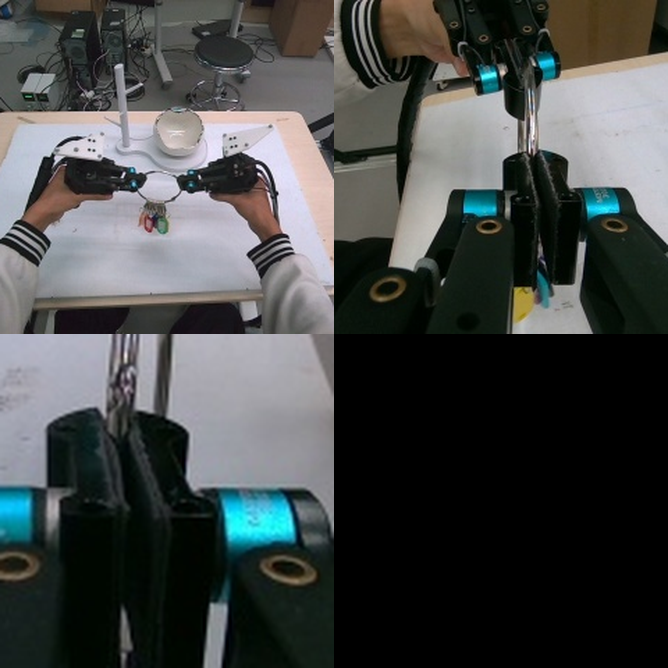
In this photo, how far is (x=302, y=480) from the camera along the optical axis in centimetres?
39.2

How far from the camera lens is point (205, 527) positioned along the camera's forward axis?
8.3cm

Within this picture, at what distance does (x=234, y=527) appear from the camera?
0.09 meters

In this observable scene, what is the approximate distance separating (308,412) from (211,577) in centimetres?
37.0

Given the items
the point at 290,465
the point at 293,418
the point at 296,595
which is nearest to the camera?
the point at 296,595

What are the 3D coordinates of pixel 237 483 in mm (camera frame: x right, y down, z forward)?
(39, -11, 382)

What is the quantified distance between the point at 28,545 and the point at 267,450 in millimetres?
342

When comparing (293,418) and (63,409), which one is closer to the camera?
(63,409)

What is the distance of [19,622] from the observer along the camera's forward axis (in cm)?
6.3

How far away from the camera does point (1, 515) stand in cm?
8.3

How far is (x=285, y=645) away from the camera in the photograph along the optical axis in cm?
6.5

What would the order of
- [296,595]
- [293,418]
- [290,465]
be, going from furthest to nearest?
1. [293,418]
2. [290,465]
3. [296,595]

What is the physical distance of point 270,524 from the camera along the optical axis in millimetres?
88

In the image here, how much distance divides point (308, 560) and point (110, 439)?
1.85 inches

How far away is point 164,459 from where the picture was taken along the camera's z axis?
9.8 cm

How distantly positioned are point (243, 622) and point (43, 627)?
0.02 m

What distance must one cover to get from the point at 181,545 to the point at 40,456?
30.1 cm

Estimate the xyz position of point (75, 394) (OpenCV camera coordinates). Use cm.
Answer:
(-6.1, -7.0, 41.8)

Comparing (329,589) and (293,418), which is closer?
(329,589)

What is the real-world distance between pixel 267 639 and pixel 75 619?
2.7 centimetres

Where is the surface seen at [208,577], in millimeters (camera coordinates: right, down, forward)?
(5, 10, 86)

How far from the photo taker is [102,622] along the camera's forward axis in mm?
85
